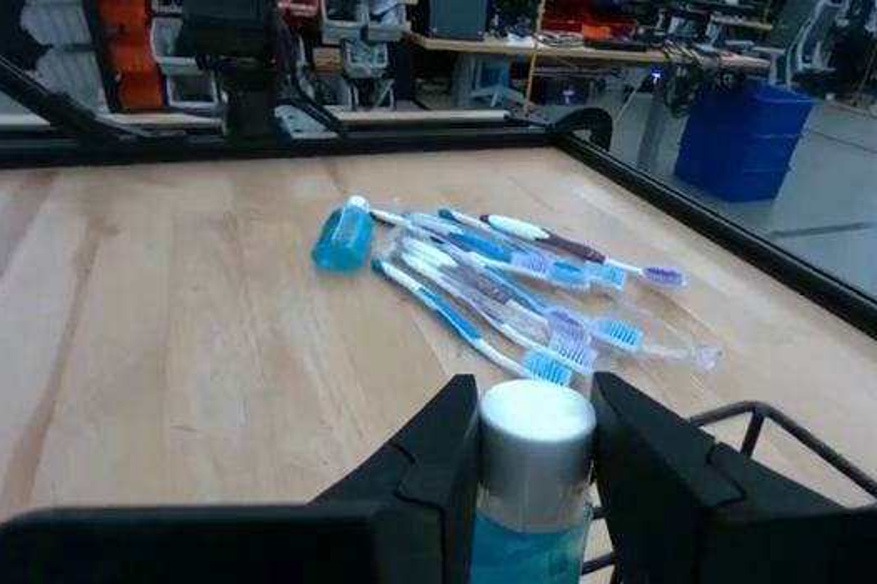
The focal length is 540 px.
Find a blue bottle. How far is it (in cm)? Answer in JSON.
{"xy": [340, 249], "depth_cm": 37.9}
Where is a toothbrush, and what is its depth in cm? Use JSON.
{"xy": [541, 367], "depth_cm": 29.7}
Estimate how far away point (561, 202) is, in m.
0.54
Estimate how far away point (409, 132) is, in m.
0.63
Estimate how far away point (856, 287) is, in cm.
39.8
